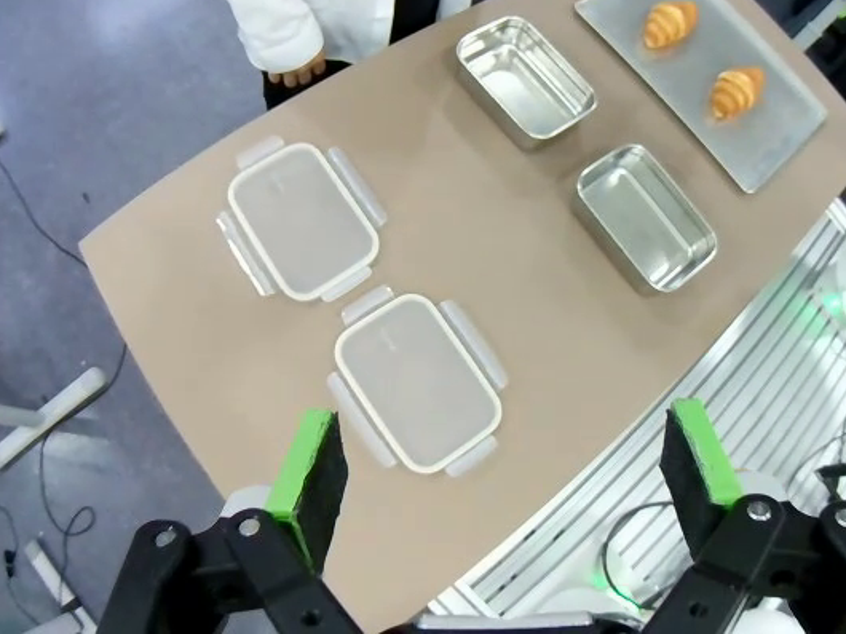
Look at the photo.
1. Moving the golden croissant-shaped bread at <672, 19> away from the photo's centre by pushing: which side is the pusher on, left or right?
Left
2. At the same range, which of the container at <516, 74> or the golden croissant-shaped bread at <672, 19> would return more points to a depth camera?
The container
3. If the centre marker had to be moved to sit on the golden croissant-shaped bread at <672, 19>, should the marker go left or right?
Right
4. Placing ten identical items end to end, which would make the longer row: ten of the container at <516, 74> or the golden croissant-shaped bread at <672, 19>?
The container
